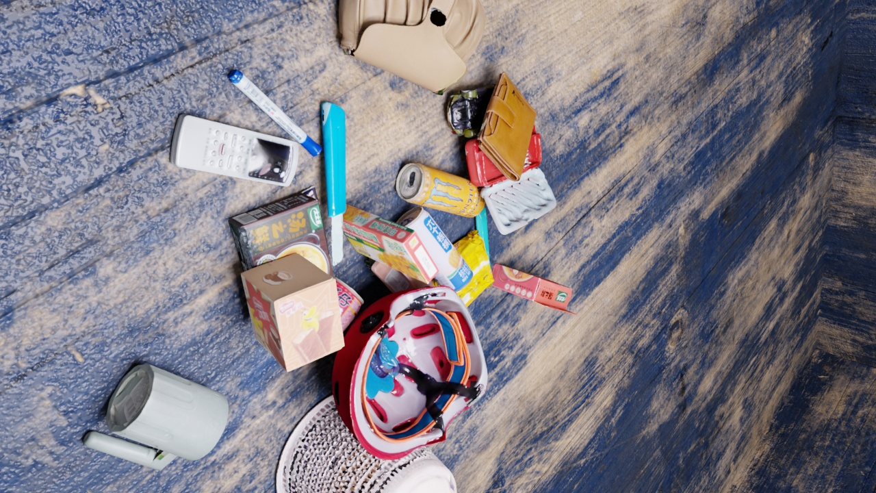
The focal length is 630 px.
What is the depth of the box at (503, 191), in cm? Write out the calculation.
Edge pixels: (477, 140), (500, 232)
Actual size ~ 15.4 cm
Size in the image = sqrt((500 - 477)**2 + (232 - 140)**2) = 95 px
Distance = focal length * actual size / size in the image = 630 * 15.4 / 95 = 102.1 cm
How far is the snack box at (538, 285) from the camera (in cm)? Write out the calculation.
Edge pixels: (492, 274), (570, 300)
Actual size ~ 14.6 cm
Size in the image = sqrt((570 - 492)**2 + (300 - 274)**2) = 82 px
Distance = focal length * actual size / size in the image = 630 * 14.6 / 82 = 112.2 cm
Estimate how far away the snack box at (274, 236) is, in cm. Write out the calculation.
Edge pixels: (230, 229), (325, 229)
Actual size ~ 12.0 cm
Size in the image = 325 - 230 = 95 px
Distance = focal length * actual size / size in the image = 630 * 12.0 / 95 = 79.6 cm
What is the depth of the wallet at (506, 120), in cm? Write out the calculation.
Edge pixels: (504, 72), (518, 180)
Actual size ~ 16.3 cm
Size in the image = sqrt((518 - 504)**2 + (180 - 72)**2) = 109 px
Distance = focal length * actual size / size in the image = 630 * 16.3 / 109 = 94.2 cm
